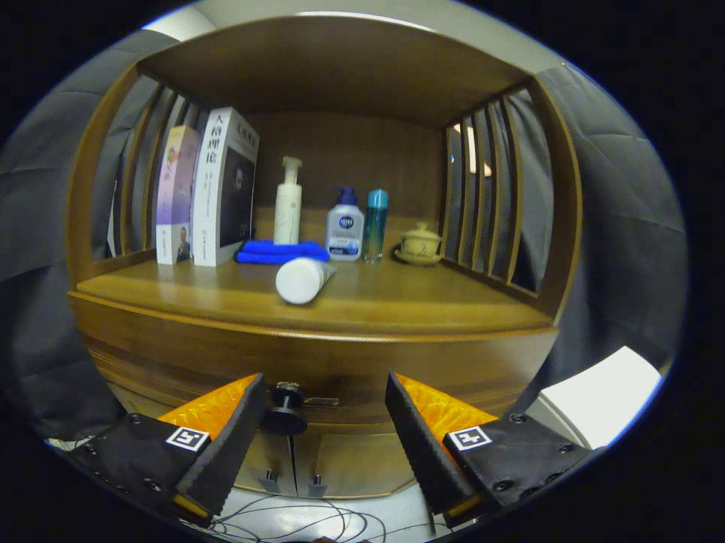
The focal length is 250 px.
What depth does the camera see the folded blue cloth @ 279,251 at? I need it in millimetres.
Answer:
322 millimetres
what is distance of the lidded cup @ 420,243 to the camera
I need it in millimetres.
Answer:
404 millimetres
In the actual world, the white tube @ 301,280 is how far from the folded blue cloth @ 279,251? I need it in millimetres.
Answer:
159 millimetres
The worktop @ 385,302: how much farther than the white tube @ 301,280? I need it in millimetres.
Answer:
37 millimetres
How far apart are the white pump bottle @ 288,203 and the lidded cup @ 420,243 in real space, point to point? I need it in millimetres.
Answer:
226 millimetres
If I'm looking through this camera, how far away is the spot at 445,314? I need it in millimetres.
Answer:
201 millimetres
